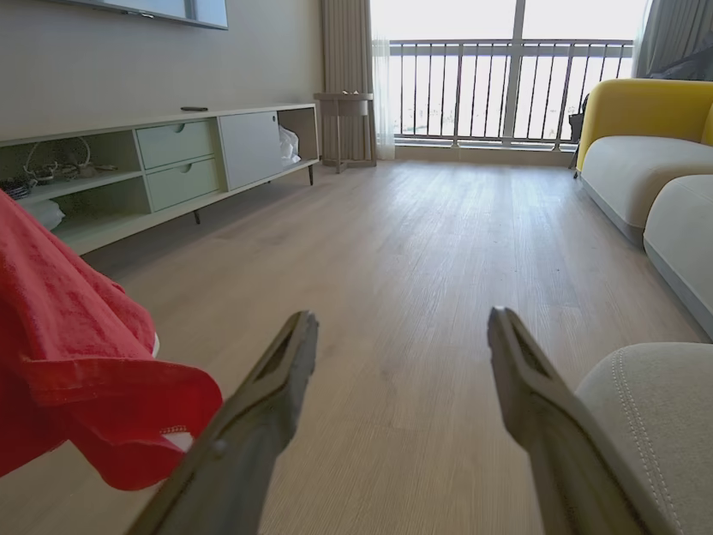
What's the distance from my viewpoint to the spot at pixel (488, 254)? A rough figure will do.
It's about 1.6m away.
Is the low TV cabinet at pixel (176, 159) located more distant from the camera compared to the spot at pixel (302, 88)? Reply YES or NO.
NO
Can you measure the low TV cabinet at pixel (176, 159) to the spot at pixel (384, 21)? A rough figure will do.
Just about 2.3m.
Which is farther from the spot the photo was taken from, the spot at pixel (401, 178) or the spot at pixel (216, 145)?
The spot at pixel (401, 178), by depth.
Camera-to-spot at pixel (384, 21) range? A rough figure will do.
Its depth is about 3.2m.
Estimate, in the real 3D scene, the distance from the spot at pixel (420, 130) to the spot at pixel (615, 223). A rough figure will do.
2.1m
